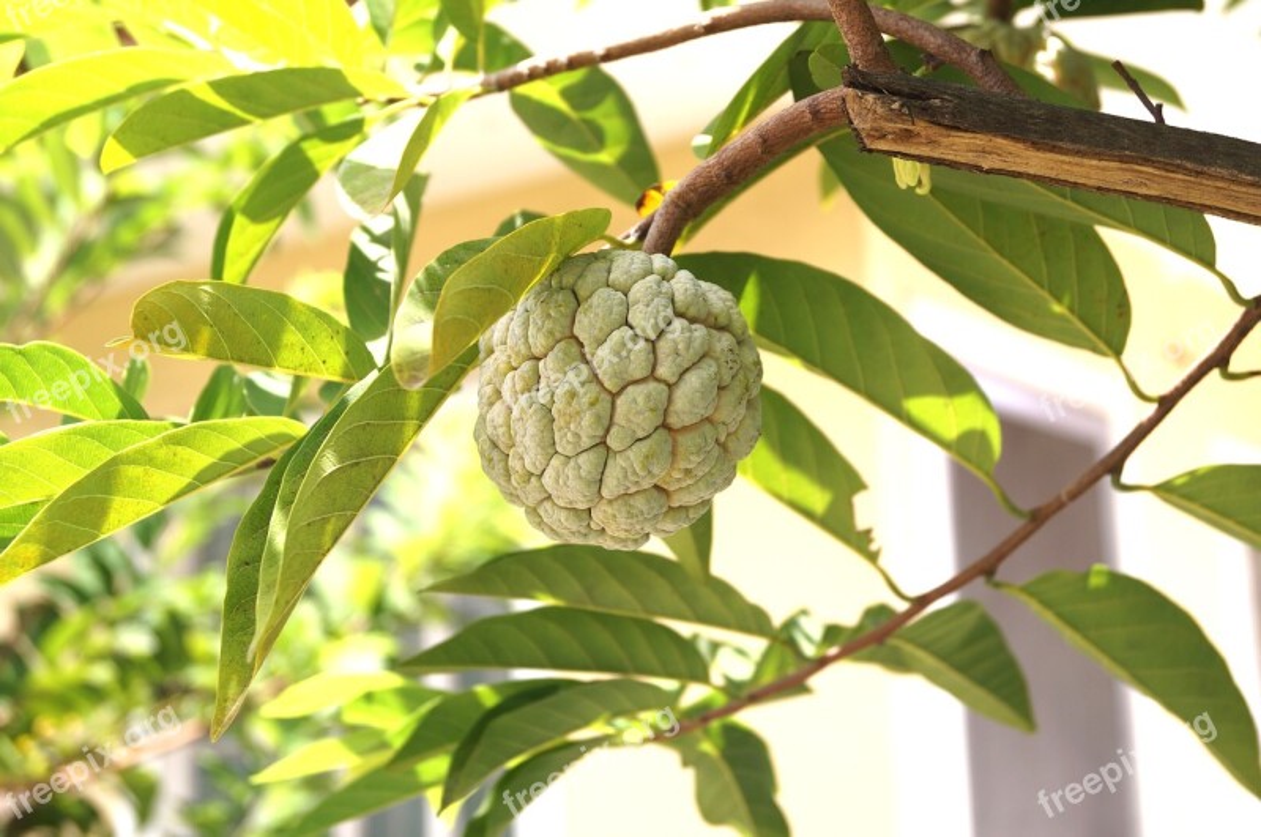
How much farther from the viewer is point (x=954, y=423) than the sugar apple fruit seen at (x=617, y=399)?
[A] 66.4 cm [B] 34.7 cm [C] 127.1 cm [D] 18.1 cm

D

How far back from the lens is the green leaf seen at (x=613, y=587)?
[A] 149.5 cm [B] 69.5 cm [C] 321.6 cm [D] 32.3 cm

B

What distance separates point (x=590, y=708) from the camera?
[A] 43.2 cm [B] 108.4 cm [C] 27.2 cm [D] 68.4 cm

D

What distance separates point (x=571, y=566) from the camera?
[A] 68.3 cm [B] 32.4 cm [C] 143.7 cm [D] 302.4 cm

A

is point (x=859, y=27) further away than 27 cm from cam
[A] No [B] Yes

B

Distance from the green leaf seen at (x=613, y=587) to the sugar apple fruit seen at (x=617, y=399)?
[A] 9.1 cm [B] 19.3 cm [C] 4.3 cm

B

